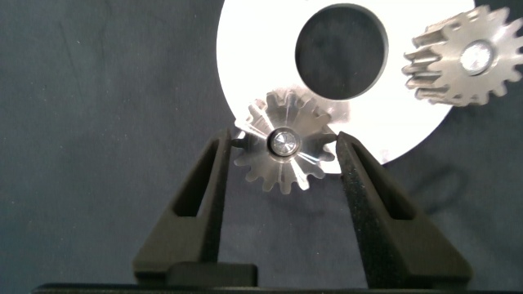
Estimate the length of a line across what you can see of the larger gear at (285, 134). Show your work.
Real size ~ 4.7 cm
Edge pixels: (285, 92), (285, 193)
Size in the image = 193 - 92 = 101 px
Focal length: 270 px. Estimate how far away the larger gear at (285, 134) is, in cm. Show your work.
Depth = focal length * real size / size in the image = 270 * 4.7 / 101 = 12.6 cm
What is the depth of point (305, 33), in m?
0.150
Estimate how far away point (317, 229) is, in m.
0.177
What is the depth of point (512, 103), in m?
0.154
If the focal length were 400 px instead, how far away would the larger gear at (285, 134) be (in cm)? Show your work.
Depth = focal length * real size / size in the image = 400 * 4.7 / 101 = 18.6 cm
